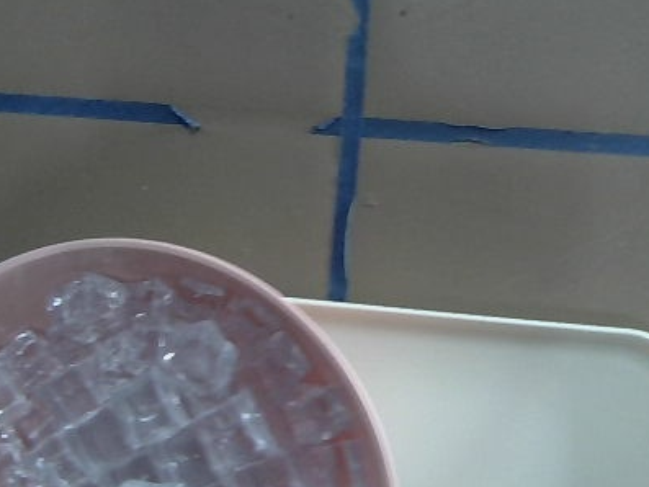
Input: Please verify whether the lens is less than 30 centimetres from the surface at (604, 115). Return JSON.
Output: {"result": false}
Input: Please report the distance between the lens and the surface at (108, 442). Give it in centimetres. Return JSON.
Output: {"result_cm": 31.3}
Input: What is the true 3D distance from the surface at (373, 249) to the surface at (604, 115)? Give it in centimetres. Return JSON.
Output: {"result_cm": 12.7}
